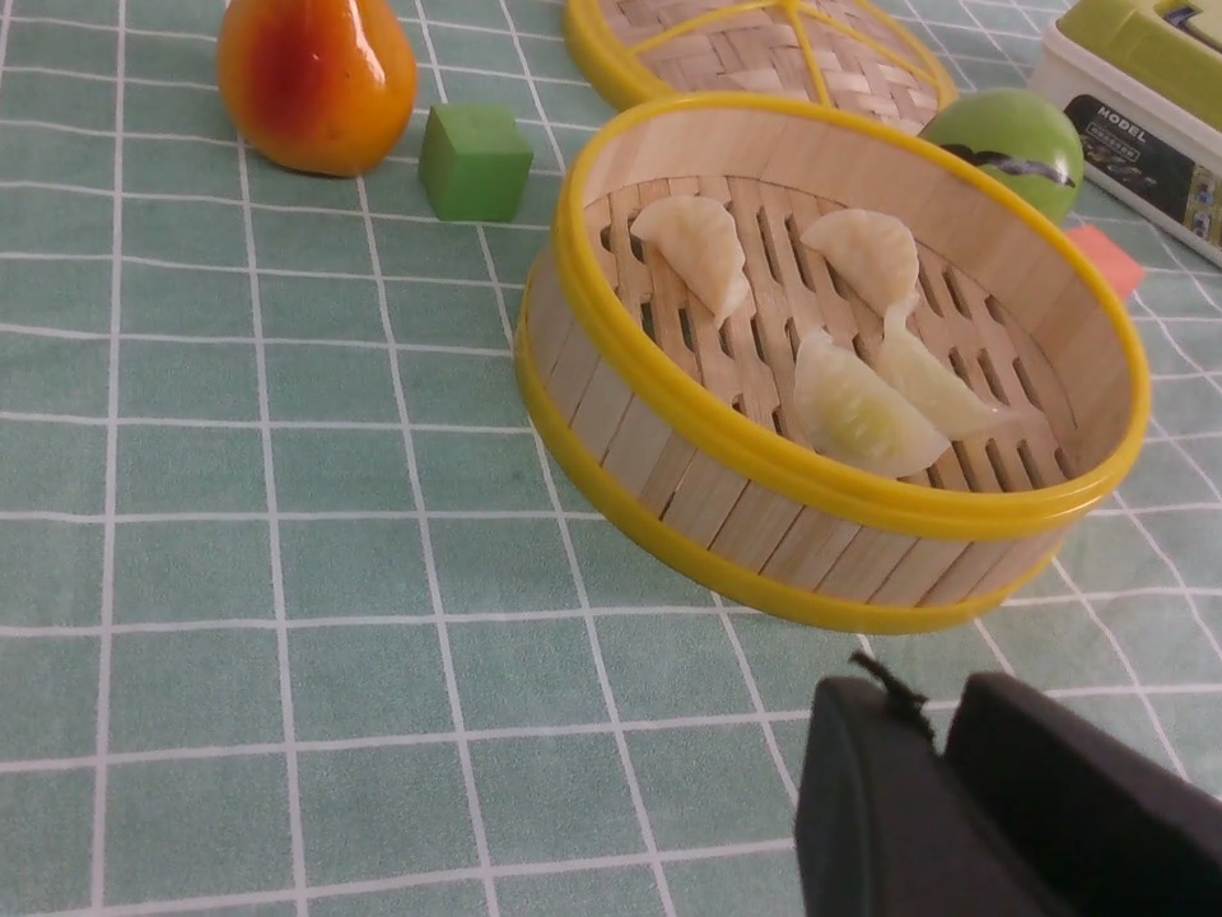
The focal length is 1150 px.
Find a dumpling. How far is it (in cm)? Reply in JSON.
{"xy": [688, 224], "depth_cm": 43.6}
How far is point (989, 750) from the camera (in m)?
0.103
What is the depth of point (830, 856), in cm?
10.5
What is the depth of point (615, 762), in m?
0.339
